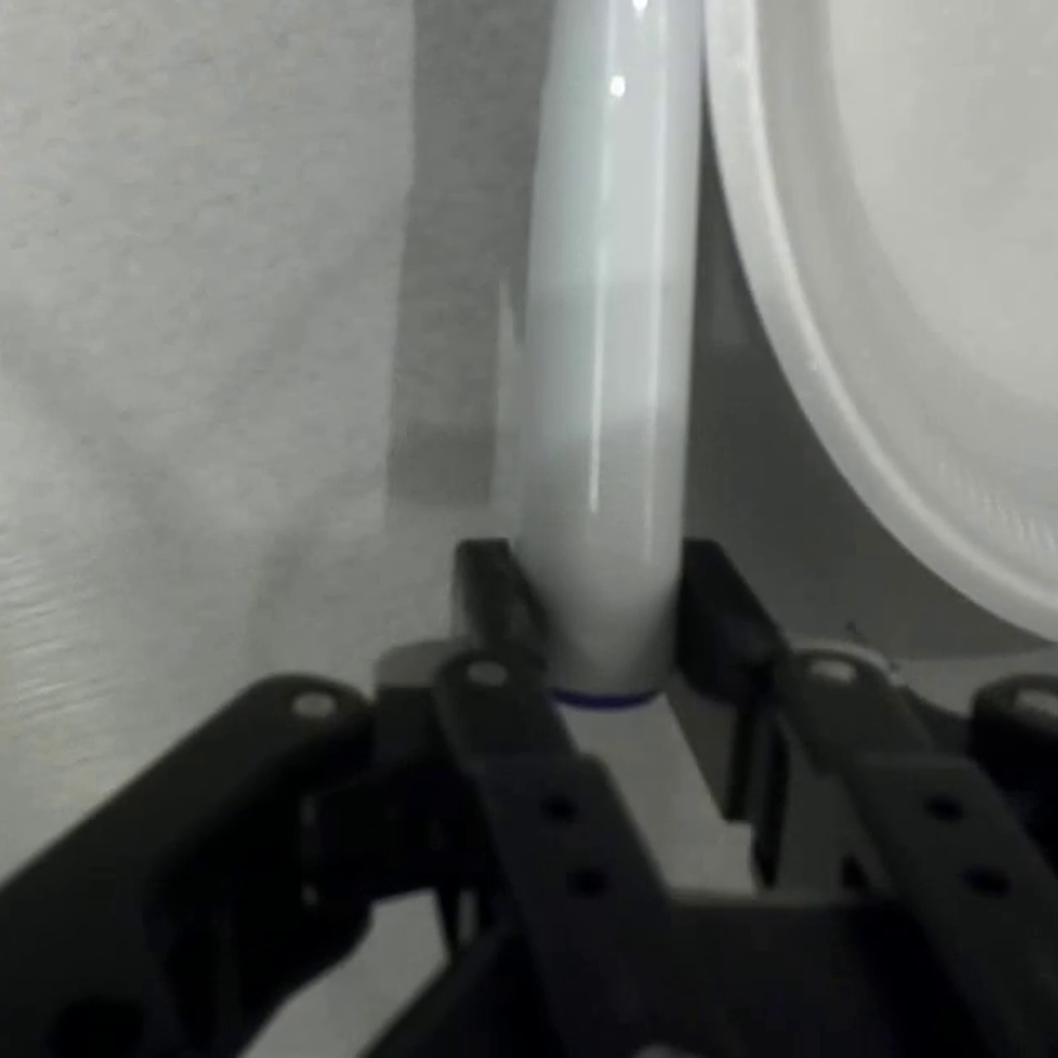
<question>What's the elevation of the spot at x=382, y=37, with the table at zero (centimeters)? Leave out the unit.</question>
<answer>0.0</answer>
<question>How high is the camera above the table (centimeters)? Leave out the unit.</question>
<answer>23.0</answer>
